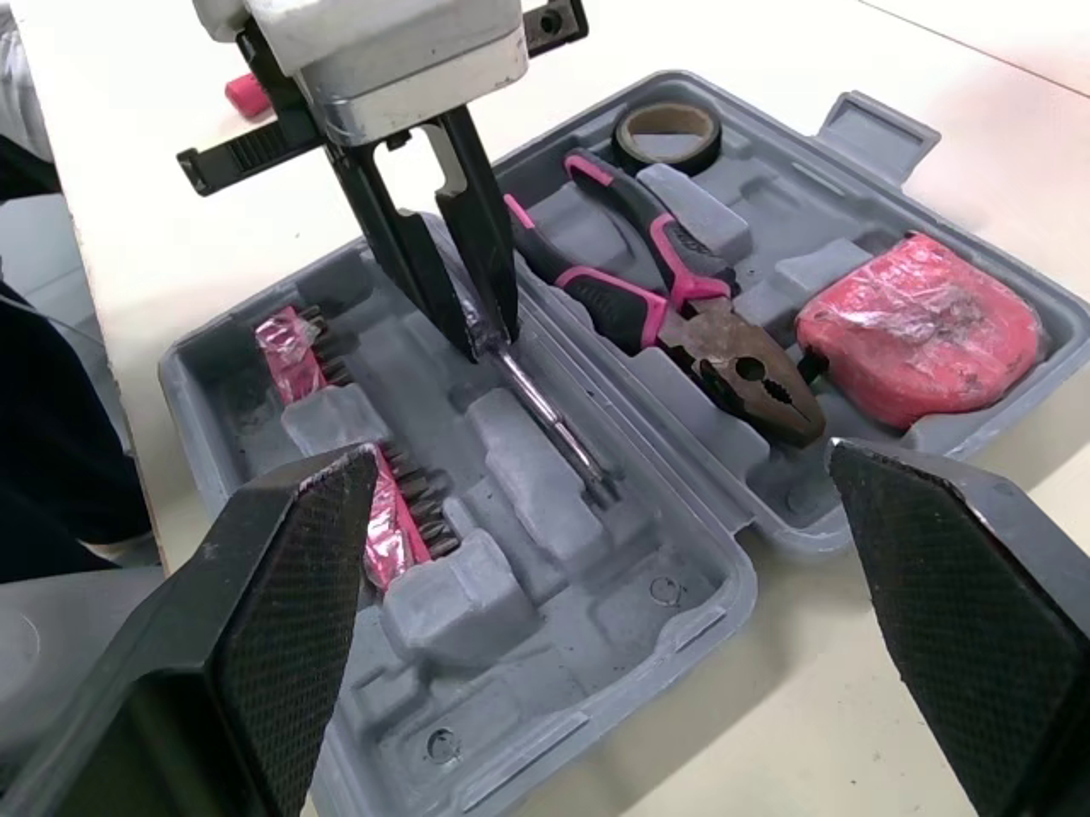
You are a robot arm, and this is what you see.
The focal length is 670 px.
Along the viewing direction, how far away is the pliers?
(1) 20.2 centimeters (2) 34.6 centimeters (3) 11.8 centimeters
(1)
So how long's the tape roll?
(1) 9.4 centimeters (2) 20.7 centimeters (3) 4.3 centimeters (4) 45.2 centimeters
(3)
dist the tool case at <508, 651> to the pliers at <733, 358>?
(1) 10.7 centimeters (2) 20.6 centimeters
(1)
